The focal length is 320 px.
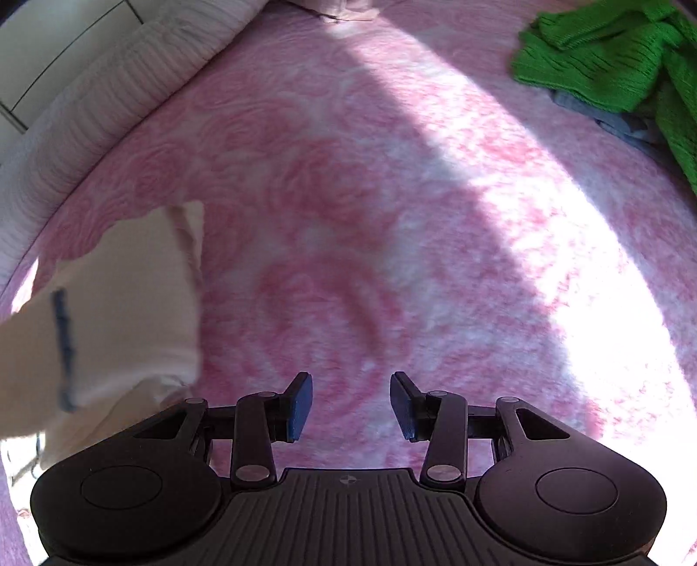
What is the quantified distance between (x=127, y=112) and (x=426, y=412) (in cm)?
53.3

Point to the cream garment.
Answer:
[130, 305]

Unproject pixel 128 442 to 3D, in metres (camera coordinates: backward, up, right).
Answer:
(-0.058, -0.036, -0.047)

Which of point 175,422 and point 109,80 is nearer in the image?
point 175,422

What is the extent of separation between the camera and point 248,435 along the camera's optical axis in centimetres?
6.9

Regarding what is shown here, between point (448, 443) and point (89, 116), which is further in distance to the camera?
point (89, 116)

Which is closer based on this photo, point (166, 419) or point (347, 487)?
point (347, 487)

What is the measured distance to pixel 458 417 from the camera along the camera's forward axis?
75 millimetres

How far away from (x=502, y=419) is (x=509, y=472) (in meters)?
0.02

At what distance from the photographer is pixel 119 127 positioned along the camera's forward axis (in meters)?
0.37

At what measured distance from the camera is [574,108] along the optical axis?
0.19 m

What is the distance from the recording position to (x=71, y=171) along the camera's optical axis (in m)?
0.36

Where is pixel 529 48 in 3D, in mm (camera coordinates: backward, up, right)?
(-220, 261, 216)

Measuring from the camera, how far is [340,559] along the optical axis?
0.114ft

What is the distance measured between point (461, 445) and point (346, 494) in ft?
0.10

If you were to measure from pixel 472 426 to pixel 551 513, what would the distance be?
1.79 inches

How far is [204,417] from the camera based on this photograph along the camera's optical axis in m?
0.08

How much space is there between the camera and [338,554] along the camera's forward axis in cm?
3.6
